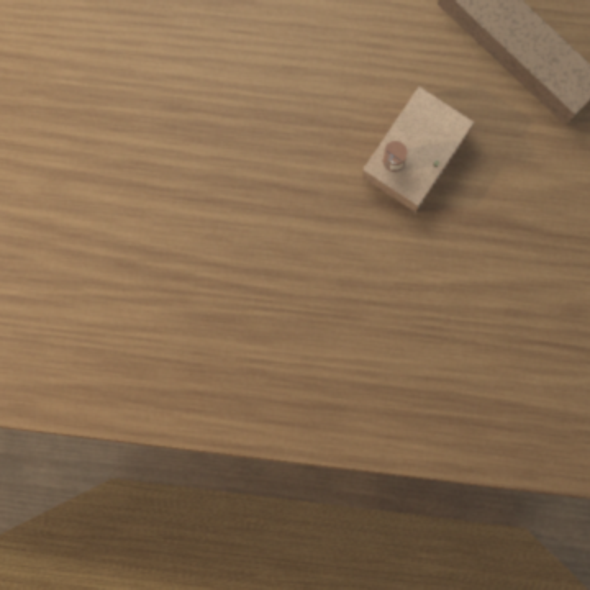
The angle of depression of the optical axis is 85°.
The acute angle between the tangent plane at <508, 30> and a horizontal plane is 0°.
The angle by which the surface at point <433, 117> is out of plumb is 90°.
